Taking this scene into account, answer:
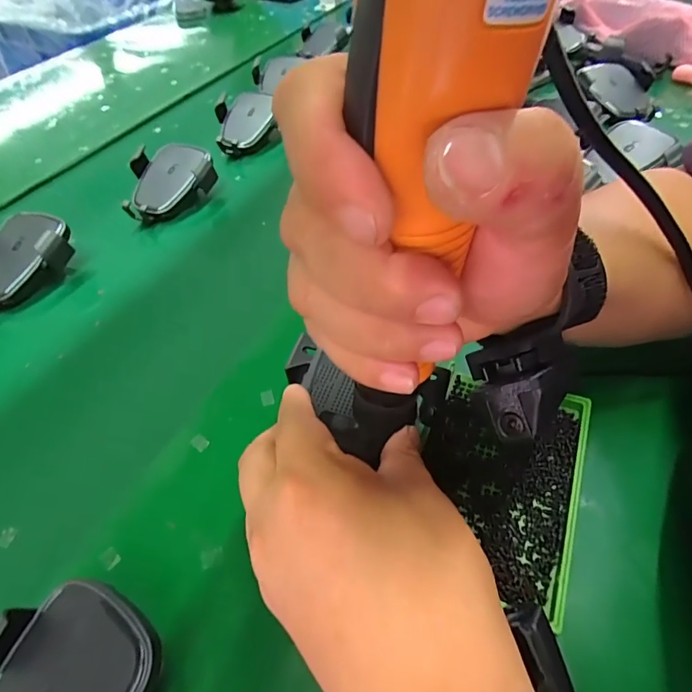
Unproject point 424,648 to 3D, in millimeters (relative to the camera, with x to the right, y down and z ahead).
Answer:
(24, 91, 133)

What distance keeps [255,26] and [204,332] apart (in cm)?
73.8

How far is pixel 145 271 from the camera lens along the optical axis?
0.502 metres

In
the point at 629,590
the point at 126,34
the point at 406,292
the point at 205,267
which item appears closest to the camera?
the point at 406,292

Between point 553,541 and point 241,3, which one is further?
point 241,3

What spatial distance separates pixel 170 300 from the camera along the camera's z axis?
1.714 feet

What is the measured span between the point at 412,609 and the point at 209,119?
69.8 cm

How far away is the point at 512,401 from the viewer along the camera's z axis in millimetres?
196

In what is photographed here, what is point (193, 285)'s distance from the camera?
0.529 metres

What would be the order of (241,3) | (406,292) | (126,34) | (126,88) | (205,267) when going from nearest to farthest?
1. (406,292)
2. (205,267)
3. (126,88)
4. (126,34)
5. (241,3)

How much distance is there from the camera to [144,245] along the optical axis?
0.494 meters

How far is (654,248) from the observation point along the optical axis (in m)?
0.227

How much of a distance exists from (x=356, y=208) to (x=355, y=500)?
104 millimetres

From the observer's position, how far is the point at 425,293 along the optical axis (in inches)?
4.73

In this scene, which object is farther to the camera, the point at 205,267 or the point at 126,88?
the point at 126,88

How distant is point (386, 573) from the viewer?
14.5 centimetres

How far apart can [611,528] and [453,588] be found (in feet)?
0.529

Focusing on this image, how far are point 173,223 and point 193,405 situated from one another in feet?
0.728

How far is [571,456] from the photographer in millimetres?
260

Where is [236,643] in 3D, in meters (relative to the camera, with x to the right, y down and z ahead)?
(-0.056, 0.154, 0.230)

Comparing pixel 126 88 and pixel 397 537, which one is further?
pixel 126 88

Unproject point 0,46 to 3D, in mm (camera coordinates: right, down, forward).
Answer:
(-815, -707, 1049)

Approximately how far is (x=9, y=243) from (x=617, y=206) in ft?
1.656
